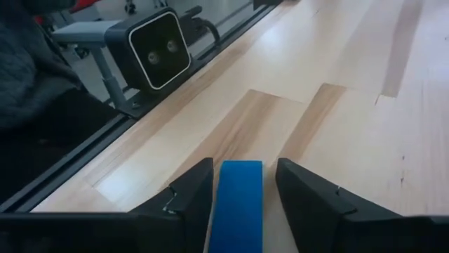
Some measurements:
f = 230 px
What is the blue block at pixel [242, 181]'s position relative to the fingertips, in the tool frame? Tell me briefly. -> Approximately 0.2 centimetres left, 0.7 centimetres down and 0.2 centimetres back.
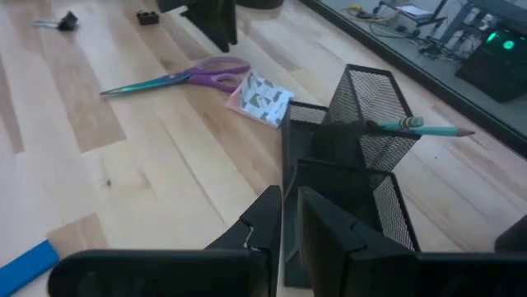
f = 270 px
What is the blue block at pixel [31, 264]'s position relative to the fingertips, in the tool frame? Tell me briefly. -> Approximately 18.8 centimetres left, 9.6 centimetres down and 6.2 centimetres forward.
